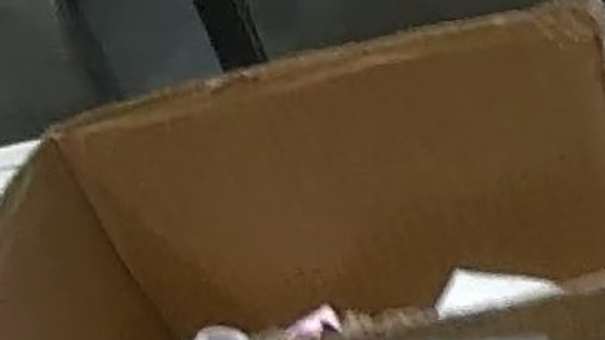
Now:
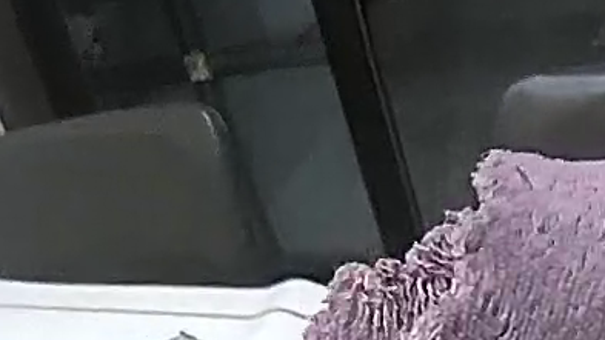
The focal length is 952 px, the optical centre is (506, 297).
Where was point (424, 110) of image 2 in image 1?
out of view
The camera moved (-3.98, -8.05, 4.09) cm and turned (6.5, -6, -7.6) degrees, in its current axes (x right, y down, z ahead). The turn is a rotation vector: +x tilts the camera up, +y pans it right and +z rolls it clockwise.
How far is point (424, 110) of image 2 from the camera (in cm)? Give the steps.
Match in image 1: out of view, so can't triangulate
Depth ≈ 262.8 cm
